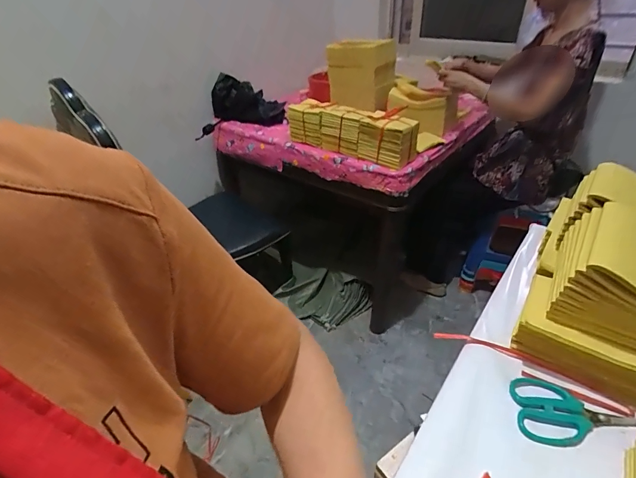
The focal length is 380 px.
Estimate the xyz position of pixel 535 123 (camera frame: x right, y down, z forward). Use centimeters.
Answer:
(83.7, -44.4, 144.5)

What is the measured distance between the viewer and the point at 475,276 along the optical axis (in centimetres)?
199.3

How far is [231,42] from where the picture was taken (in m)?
1.503

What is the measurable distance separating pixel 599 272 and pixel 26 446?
532 mm

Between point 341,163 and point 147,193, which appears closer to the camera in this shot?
point 147,193

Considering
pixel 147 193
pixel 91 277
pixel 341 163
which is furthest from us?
pixel 341 163

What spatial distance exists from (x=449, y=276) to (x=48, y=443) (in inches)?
88.14

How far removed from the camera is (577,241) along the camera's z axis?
1.955 feet

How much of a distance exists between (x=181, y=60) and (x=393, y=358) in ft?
5.280

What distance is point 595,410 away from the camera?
467mm

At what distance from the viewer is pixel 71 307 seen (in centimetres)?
15.5

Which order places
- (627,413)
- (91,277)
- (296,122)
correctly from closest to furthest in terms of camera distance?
(91,277) → (627,413) → (296,122)

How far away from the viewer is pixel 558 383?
507mm

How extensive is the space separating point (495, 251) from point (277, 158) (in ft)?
3.911

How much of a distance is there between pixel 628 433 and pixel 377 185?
3.188 ft

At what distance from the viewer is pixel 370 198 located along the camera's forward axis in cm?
138.7

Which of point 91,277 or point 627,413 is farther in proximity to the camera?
point 627,413

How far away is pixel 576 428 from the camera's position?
0.452 m

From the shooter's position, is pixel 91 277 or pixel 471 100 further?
pixel 471 100

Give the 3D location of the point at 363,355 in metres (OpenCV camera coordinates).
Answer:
(0.203, 0.517, 1.673)

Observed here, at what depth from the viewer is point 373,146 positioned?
1308mm

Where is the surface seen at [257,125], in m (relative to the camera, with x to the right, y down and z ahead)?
(-0.283, -0.528, 1.753)

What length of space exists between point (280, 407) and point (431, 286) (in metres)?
1.826
